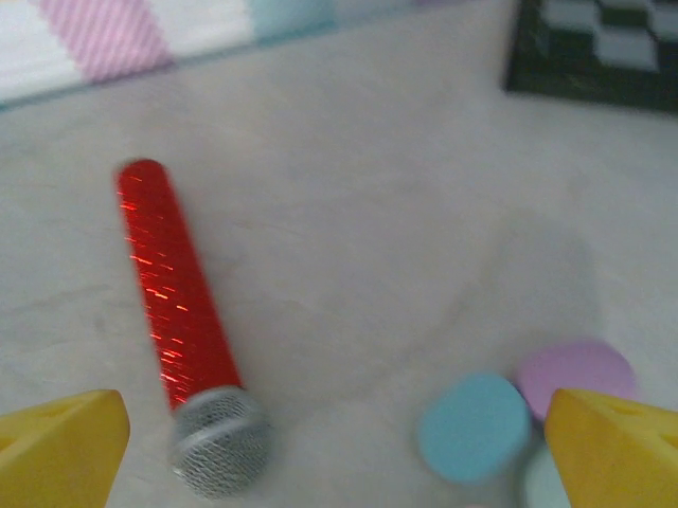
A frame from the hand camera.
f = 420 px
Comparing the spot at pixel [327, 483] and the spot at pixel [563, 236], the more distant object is the spot at pixel [563, 236].
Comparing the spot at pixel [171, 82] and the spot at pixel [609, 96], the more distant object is the spot at pixel [171, 82].
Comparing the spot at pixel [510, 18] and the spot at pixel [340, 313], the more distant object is the spot at pixel [510, 18].
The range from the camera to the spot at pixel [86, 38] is 39 centimetres.
